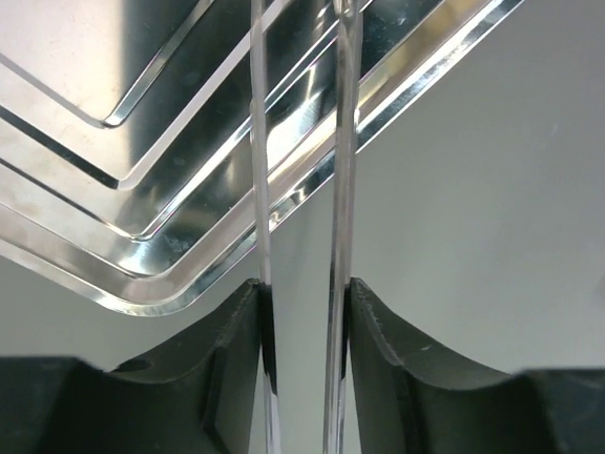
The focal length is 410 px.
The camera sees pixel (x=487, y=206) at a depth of 224 mm.
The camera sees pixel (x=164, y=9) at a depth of 159 mm.
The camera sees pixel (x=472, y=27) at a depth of 166 mm.
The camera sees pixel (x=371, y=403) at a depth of 94 mm.
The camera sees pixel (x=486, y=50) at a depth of 178 mm.
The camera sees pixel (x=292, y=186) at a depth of 201 mm.
